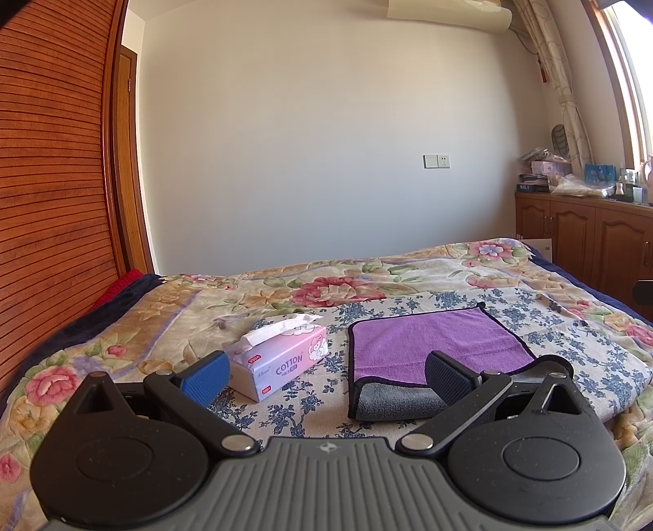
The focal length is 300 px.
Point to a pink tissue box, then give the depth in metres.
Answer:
(282, 362), 0.383 metres

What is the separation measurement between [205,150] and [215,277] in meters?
0.983

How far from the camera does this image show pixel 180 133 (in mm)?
1533

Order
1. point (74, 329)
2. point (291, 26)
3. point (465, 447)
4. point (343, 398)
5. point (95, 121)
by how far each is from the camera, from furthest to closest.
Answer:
point (291, 26), point (95, 121), point (74, 329), point (343, 398), point (465, 447)

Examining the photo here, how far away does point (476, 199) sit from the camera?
1.668 m

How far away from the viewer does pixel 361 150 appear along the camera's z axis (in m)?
1.598

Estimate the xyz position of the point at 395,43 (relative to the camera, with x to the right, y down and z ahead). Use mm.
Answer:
(399, -1451, 1390)

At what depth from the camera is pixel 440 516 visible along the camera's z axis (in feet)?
0.124

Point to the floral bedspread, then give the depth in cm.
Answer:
[335,286], 87.3 cm

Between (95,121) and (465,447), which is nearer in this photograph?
(465,447)

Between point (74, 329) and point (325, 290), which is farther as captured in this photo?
point (325, 290)

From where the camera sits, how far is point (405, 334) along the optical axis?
50.0 centimetres

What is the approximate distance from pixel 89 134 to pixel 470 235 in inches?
77.12

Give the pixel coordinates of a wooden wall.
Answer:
(49, 184)

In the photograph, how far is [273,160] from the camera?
1607 mm

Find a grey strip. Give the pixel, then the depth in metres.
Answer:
(392, 402), 0.299 metres

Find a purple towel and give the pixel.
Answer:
(433, 343)

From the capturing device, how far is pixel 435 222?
171.4cm

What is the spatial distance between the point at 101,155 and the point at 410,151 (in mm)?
1536

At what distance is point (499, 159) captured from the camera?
1.588 meters

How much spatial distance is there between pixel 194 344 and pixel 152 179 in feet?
5.065

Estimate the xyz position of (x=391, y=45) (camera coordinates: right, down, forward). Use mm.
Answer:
(373, -1436, 1395)
